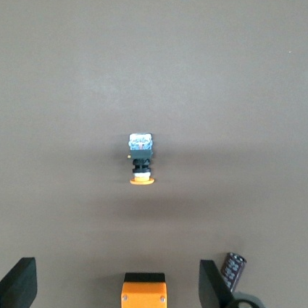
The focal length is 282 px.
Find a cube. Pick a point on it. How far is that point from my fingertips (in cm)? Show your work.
Where the fingertips would meet: pixel (120, 267), depth ≈ 16.4 cm
Cube: pixel (143, 306), depth ≈ 43.9 cm
Ahead = object depth - fingertip depth = 43.9 - 16.4 = 27.5 cm
Right of the fingertips ≈ 1.8 cm
Down from the fingertips ≈ 16.3 cm
Total distance = √(ahead² + right² + down²) = √(27.5² + 1.8² + 16.3²) = 32.0 cm
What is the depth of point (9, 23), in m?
0.436
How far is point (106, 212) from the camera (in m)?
0.481
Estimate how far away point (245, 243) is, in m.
0.478
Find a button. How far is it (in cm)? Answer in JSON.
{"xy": [141, 159], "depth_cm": 43.7}
